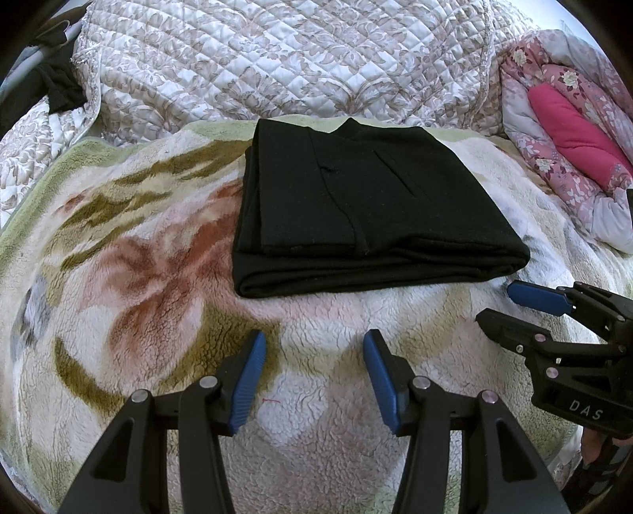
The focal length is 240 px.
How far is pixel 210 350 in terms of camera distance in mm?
117

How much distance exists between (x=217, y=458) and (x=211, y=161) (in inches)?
11.41

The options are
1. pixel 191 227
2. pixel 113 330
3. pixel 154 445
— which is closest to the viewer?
pixel 154 445

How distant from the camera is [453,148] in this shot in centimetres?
30.4

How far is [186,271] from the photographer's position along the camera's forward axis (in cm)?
15.4

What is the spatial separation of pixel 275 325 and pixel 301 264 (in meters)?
0.04

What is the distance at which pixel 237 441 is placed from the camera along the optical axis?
8.8cm

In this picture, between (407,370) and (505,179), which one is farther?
(505,179)

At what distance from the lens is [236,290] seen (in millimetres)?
126

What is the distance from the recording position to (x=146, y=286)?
153 mm

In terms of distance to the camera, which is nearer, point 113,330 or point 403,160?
point 113,330

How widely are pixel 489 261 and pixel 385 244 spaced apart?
0.08m

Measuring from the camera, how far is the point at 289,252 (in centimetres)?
12.4

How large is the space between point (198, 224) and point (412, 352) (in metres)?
0.18

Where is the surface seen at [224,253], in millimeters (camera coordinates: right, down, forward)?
(-58, -13, 152)

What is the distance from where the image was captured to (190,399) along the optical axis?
65 mm

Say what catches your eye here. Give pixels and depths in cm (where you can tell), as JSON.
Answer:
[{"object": "quilted cream bedspread", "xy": [277, 55]}, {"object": "fleece blanket", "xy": [139, 277], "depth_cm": 15.7}, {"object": "black pants", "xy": [368, 206], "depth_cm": 15.0}]

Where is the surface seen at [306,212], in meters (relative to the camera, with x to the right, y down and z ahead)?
(-0.004, -0.035, 0.138)
